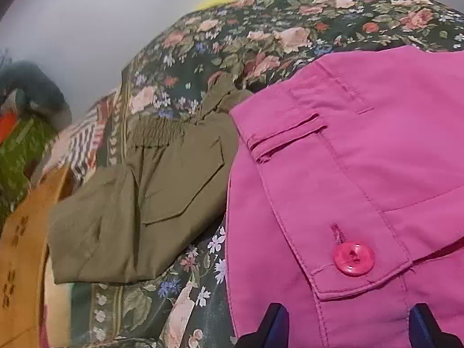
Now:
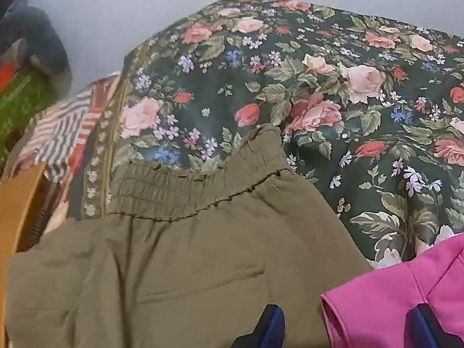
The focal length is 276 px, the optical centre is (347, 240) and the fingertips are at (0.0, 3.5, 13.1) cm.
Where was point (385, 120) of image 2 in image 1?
[310, 56]
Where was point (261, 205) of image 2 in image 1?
[222, 115]
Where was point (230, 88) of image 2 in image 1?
[201, 66]
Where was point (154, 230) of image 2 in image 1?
[158, 153]
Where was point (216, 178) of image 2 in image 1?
[196, 114]
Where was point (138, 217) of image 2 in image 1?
[147, 147]
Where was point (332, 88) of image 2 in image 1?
[270, 47]
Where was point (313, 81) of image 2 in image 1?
[255, 46]
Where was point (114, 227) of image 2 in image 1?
[131, 156]
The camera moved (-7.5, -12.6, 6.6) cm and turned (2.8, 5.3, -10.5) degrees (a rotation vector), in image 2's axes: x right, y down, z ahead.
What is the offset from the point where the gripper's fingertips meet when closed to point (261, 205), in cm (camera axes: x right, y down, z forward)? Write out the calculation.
In image 1: (222, 115)
Lens distortion: too large to triangulate
Estimated depth: about 18.1 cm
Right of the camera: about -5.9 cm
Down from the camera: about -2.4 cm
From the fingertips = (right, down, depth) - fingertips = (-5.9, -2.4, 18.1) - (0.0, 3.5, 13.1) = (-5.9, -5.9, 5.0) cm
Between the fingers? no
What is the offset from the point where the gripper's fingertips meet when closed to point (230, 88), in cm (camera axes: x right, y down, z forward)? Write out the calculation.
In image 1: (201, 66)
Lens distortion: too large to triangulate
Estimated depth: about 24.3 cm
Right of the camera: about -12.5 cm
Down from the camera: about -16.3 cm
From the fingertips = (right, down, depth) - fingertips = (-12.5, -16.3, 24.3) - (0.0, 3.5, 13.1) = (-12.5, -19.8, 11.2) cm
Between the fingers? no
